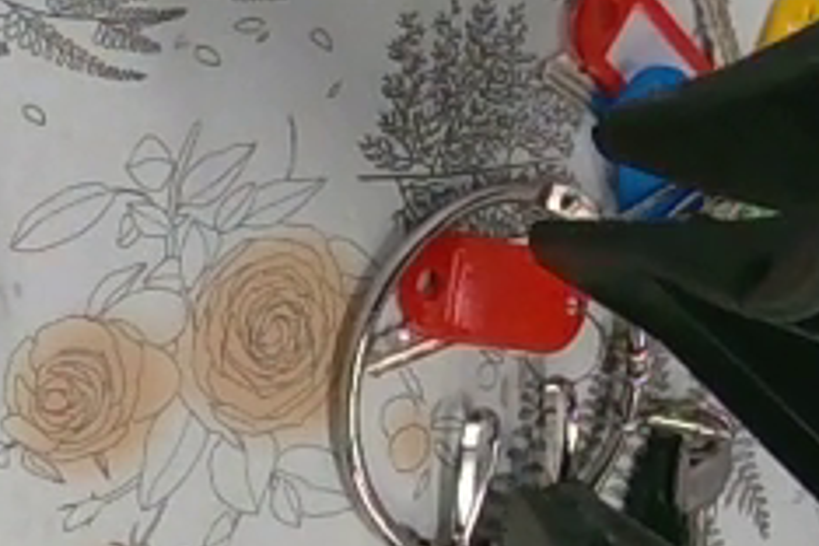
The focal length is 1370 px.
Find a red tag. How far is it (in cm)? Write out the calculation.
Pixel: (474, 288)
Opposite edges: (483, 348), (501, 238)
Apparent span = √((501 − 483)² + (348 − 238)²) = 111 px
Physical span ≈ 2.3 cm
Depth = focal length × physical span / apparent span = 1370 × 2.3 / 111 = 28.4 cm
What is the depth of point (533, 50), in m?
0.281
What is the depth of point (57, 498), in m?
0.241
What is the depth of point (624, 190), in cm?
29.8
